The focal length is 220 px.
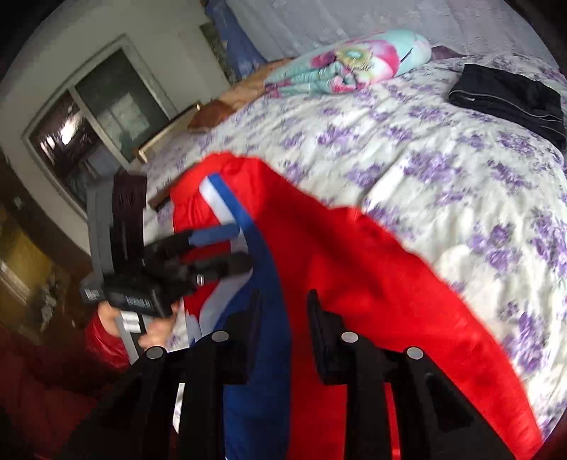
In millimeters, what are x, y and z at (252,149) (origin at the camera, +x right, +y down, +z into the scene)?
(-61, -171, 378)

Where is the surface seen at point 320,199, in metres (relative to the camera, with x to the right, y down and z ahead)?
(0.038, -0.045, 0.227)

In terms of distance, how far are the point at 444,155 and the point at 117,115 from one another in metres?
2.004

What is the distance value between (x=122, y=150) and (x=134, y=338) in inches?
71.86

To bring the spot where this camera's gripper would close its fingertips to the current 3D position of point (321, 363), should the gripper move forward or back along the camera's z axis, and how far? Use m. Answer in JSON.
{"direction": "back", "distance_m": 0.058}

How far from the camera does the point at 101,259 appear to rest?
12.6cm

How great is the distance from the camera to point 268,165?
253 millimetres

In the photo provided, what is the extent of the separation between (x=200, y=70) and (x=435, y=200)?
6.165 feet

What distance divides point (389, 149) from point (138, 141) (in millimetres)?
1871

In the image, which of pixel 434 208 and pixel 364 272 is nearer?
pixel 364 272

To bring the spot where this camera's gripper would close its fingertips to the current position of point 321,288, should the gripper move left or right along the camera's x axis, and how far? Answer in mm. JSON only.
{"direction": "right", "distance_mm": 24}

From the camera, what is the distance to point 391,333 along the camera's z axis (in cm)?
10.6

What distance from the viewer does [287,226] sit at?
0.202m

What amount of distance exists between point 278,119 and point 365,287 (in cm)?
43.7

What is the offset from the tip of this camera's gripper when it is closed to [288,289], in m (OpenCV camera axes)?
(0.002, -0.001, 0.029)

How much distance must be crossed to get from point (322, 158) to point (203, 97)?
1.676 m

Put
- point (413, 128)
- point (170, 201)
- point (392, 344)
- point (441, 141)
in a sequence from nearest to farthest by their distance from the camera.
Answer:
point (392, 344), point (441, 141), point (413, 128), point (170, 201)

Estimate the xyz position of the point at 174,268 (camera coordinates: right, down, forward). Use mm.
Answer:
(-78, 19, 139)

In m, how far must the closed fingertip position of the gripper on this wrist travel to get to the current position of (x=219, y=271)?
0.051

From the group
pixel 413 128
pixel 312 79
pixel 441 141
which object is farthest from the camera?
pixel 312 79

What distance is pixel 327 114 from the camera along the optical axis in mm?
334

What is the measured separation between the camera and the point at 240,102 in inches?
25.95

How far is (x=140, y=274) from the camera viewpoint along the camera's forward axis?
13.4 cm

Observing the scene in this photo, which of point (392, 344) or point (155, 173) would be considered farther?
point (155, 173)

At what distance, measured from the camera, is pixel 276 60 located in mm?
774

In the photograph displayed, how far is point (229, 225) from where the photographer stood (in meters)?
0.246

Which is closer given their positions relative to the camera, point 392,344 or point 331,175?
point 392,344
